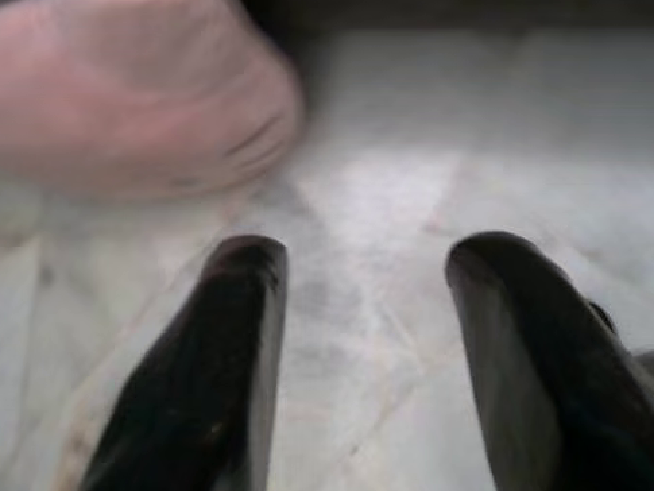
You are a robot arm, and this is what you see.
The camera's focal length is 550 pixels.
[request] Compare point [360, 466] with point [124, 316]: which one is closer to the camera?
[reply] point [360, 466]
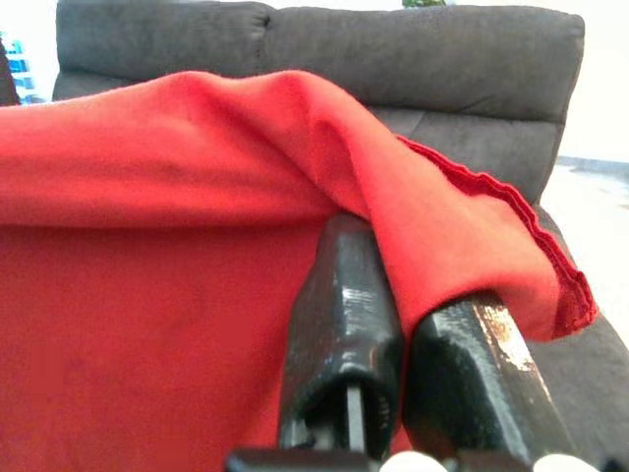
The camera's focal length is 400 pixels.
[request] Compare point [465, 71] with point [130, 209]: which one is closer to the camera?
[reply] point [130, 209]
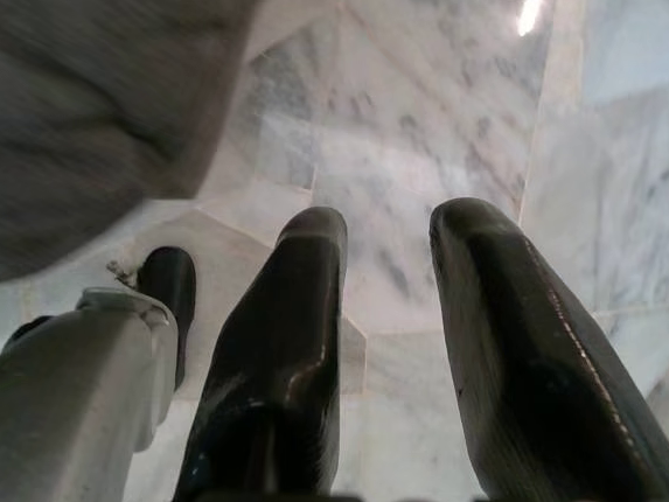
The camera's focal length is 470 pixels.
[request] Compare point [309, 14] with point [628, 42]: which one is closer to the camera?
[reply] point [309, 14]
